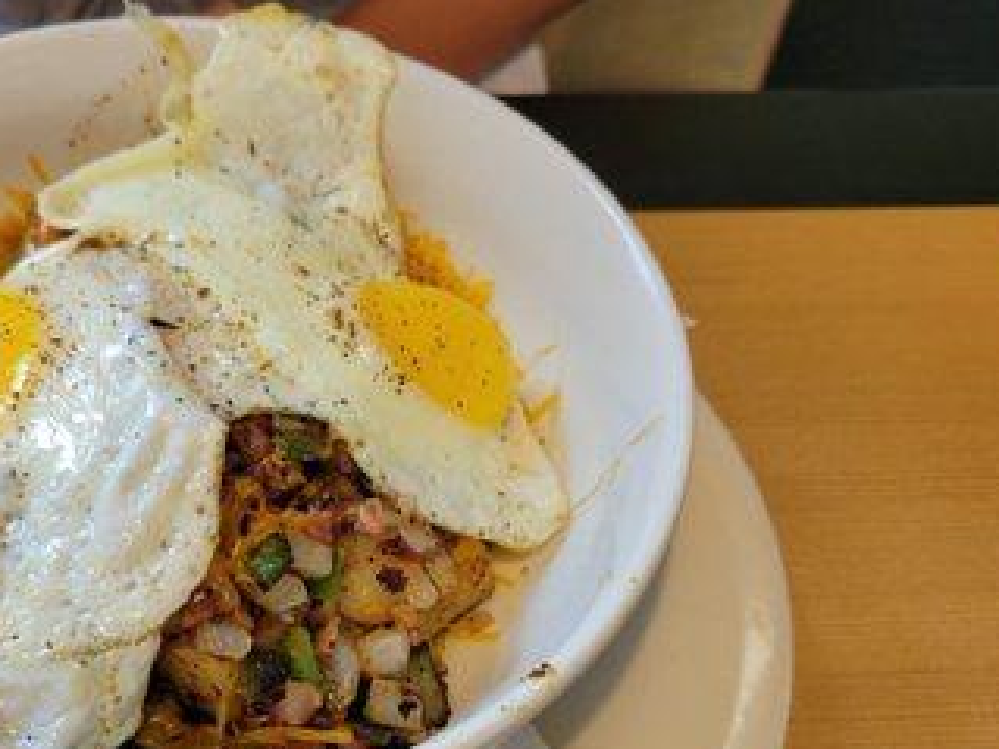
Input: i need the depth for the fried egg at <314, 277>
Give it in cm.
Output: About 40.0cm.
